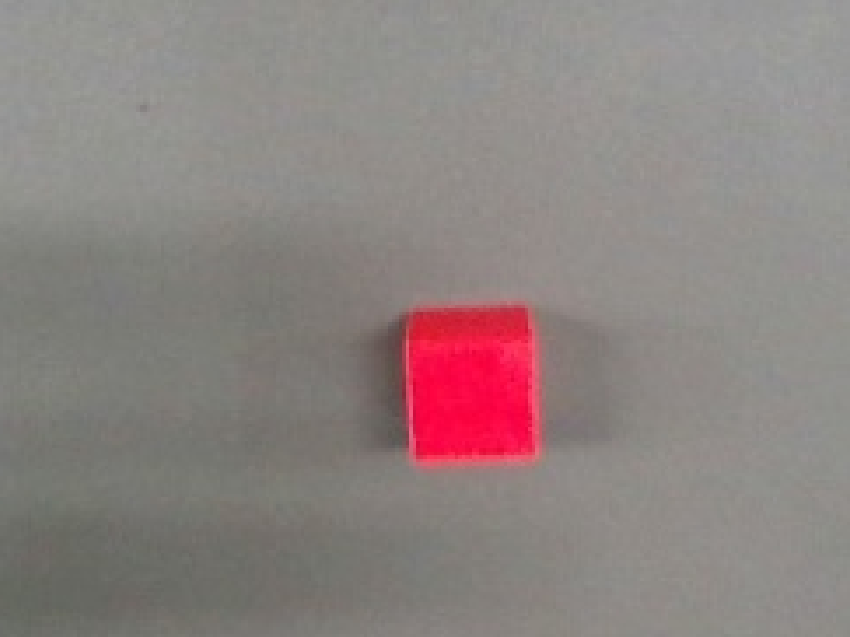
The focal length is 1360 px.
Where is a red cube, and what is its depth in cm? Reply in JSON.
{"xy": [470, 355], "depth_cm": 37.0}
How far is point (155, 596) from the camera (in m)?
0.429
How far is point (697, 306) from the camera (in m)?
0.400
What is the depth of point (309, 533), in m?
0.423
